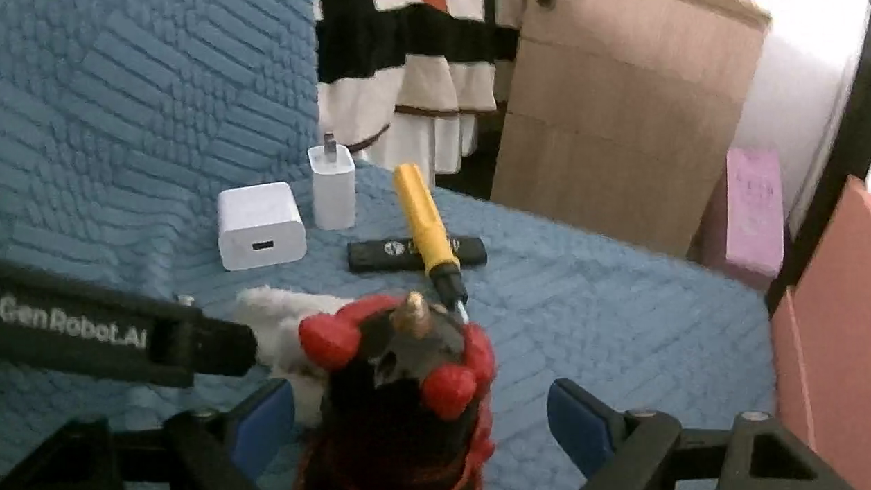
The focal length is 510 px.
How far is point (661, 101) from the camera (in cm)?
75.3
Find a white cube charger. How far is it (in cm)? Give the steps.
Location: (260, 228)
Opposite edges: (218, 232), (301, 219)
Size in the image = sqrt((301 - 218)**2 + (232 - 219)**2) = 84 px
True size ~ 4.9 cm
Depth = focal length * true size / size in the image = 510 * 4.9 / 84 = 29.8 cm
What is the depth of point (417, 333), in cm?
14.6
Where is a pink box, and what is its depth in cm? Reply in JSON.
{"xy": [742, 224], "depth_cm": 94.3}
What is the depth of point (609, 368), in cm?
24.8
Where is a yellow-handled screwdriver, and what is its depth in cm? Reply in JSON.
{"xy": [441, 265], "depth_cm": 27.7}
